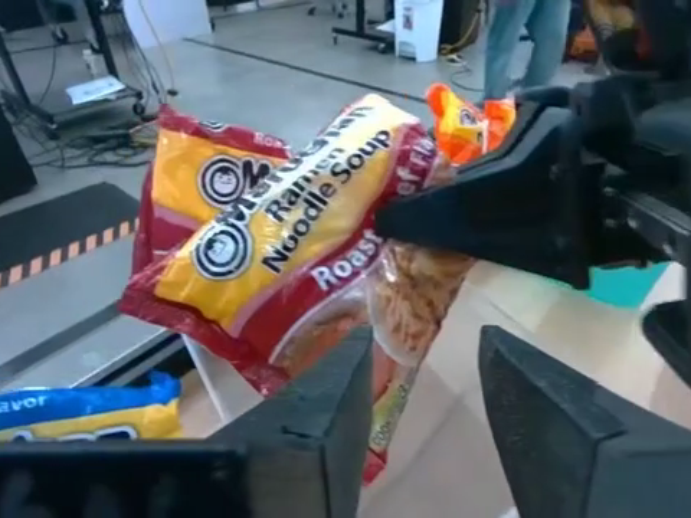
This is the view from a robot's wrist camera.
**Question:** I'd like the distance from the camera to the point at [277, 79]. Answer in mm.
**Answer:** 3445 mm

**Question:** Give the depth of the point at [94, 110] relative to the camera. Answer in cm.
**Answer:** 281.2 cm

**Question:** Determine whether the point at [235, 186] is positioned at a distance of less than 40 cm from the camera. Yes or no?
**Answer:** yes

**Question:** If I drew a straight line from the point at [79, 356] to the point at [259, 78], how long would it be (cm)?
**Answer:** 259.9 cm

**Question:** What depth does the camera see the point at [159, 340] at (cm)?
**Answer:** 26.5 cm

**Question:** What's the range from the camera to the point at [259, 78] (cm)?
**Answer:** 347.7 cm

